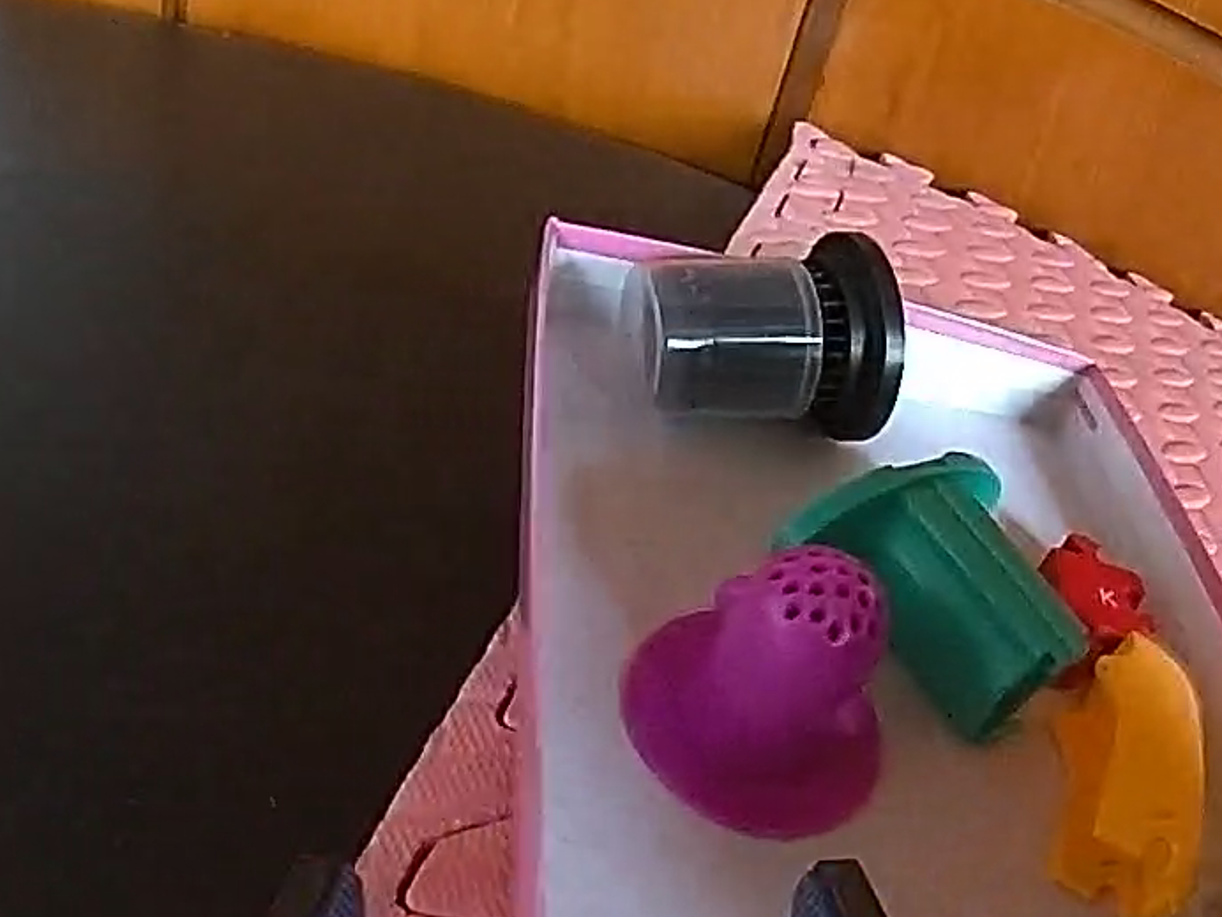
(1) Would you mind estimating how wide the purple strainer toy at 742,698 is?
[A] 11 cm
[B] 3 cm
[C] 7 cm
[D] 5 cm
Solution: D
(2) What's the camera's distance to the purple strainer toy at 742,698?
[A] 20 cm
[B] 31 cm
[C] 47 cm
Solution: A
